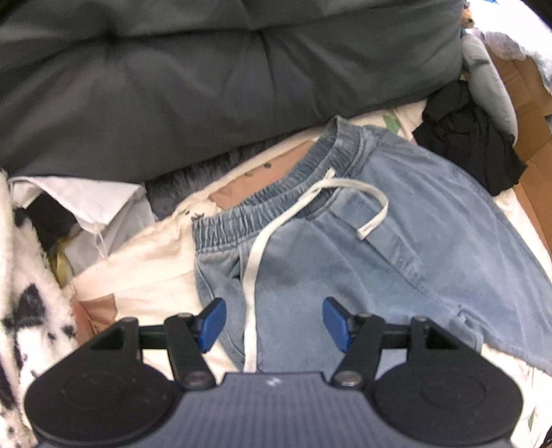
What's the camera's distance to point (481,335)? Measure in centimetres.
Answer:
approx. 28.8 centimetres
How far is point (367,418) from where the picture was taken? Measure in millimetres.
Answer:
approx. 43 millimetres
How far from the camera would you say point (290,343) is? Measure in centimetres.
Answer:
approx. 26.6 centimetres
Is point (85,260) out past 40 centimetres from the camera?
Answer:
nope
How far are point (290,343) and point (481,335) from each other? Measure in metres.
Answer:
approx. 0.314 metres
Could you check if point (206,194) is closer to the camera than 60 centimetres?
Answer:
yep
